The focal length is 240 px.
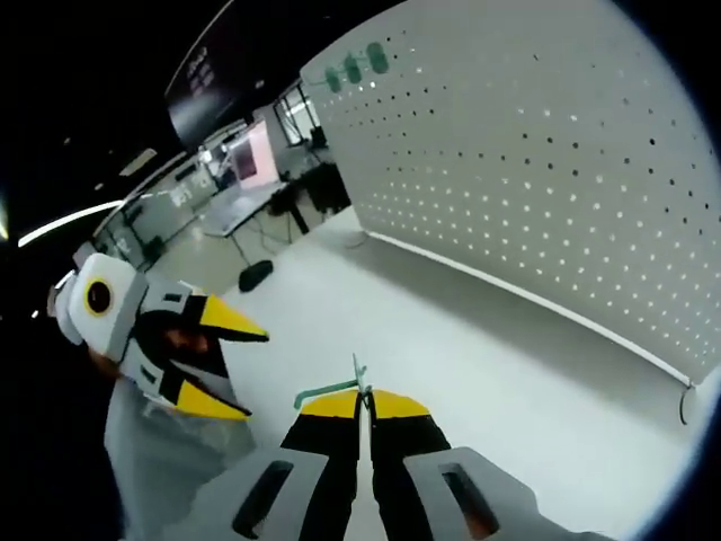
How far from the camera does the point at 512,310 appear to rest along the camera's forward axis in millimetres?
260

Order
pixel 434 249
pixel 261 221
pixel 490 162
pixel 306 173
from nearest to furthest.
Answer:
1. pixel 490 162
2. pixel 434 249
3. pixel 306 173
4. pixel 261 221

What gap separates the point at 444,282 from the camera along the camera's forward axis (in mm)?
336

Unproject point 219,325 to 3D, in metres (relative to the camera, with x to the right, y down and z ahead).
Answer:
(-0.089, 0.028, 0.124)

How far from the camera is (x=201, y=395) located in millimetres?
105

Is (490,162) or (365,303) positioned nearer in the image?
(490,162)

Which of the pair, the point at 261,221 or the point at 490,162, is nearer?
the point at 490,162

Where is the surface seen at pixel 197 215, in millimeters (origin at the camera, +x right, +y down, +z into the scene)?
(-3791, -1424, 4325)

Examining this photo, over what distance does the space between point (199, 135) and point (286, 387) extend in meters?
0.871

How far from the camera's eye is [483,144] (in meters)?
0.191

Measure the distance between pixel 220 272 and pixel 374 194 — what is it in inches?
119.64

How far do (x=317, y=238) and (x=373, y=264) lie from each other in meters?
0.214

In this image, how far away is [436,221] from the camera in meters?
0.323

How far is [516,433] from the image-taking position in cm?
15.6

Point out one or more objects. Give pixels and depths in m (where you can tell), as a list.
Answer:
- white tabletop (451,339): 0.265 m
- pegboard (542,158): 0.150 m
- thin wire hook (682,404)

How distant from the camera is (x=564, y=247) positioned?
0.182 m

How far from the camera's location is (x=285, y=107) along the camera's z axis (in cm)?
401.7

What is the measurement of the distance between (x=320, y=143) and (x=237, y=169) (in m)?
2.044
